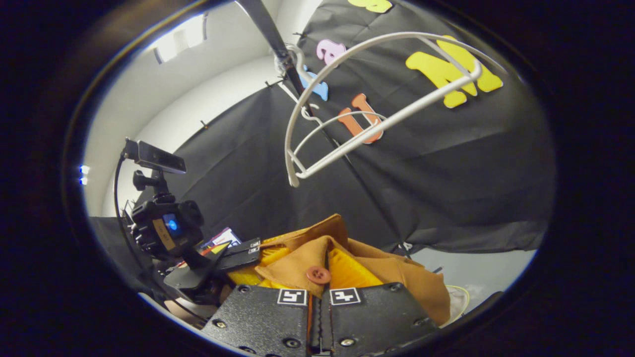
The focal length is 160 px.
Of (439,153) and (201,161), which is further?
(201,161)

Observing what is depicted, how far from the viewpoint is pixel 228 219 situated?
107.6cm

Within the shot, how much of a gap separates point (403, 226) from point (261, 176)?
3.741 ft

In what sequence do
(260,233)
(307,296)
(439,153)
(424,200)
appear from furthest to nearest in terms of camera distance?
1. (260,233)
2. (424,200)
3. (439,153)
4. (307,296)

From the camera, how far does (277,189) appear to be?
1158mm

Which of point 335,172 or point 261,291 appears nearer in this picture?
point 261,291

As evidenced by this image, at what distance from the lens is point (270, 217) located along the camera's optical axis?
46.28 inches

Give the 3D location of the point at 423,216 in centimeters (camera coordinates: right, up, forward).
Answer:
(69.2, -26.0, 86.7)

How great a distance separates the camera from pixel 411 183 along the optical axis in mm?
780

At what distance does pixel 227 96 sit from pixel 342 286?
1885 mm

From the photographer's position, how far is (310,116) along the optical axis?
0.473 metres

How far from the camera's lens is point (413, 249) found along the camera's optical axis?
101.5 centimetres

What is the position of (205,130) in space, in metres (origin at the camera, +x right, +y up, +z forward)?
(-0.869, 0.448, 0.920)

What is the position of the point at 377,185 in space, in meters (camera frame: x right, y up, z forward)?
(0.394, -0.026, 1.015)

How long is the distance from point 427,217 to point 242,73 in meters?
2.390

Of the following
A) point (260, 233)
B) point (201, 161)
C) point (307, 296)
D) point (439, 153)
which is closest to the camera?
point (307, 296)

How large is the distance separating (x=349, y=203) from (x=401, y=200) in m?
0.369

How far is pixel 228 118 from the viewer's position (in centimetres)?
96.6

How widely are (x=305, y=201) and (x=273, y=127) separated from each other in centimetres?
67.4

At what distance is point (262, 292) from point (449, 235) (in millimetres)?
1199

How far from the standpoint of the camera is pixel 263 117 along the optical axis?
1.046m

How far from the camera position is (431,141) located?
53.6 centimetres
